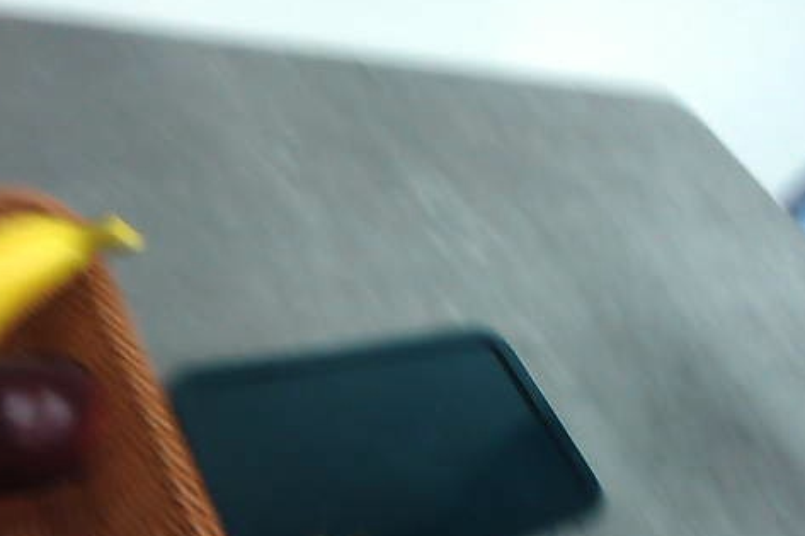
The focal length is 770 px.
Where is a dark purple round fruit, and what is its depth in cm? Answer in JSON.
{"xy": [17, 426], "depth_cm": 32.3}
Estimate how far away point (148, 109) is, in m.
0.600
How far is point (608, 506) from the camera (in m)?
0.535
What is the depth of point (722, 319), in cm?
76.2
